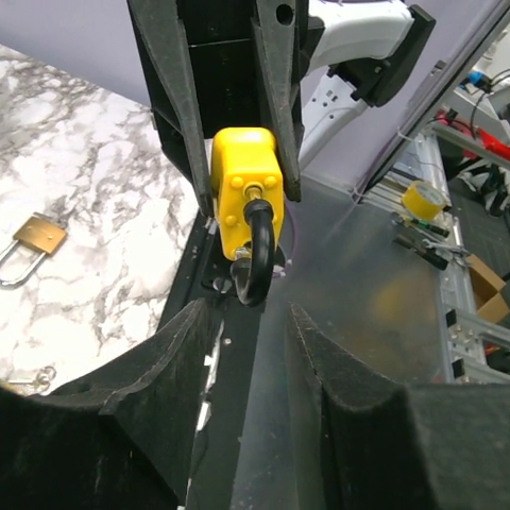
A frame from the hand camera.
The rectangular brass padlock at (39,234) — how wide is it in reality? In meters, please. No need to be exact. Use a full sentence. The physical width of the rectangular brass padlock at (39,234) comes out to 0.06 meters.
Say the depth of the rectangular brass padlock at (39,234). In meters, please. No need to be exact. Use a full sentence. The rectangular brass padlock at (39,234) sits 0.60 meters from the camera.
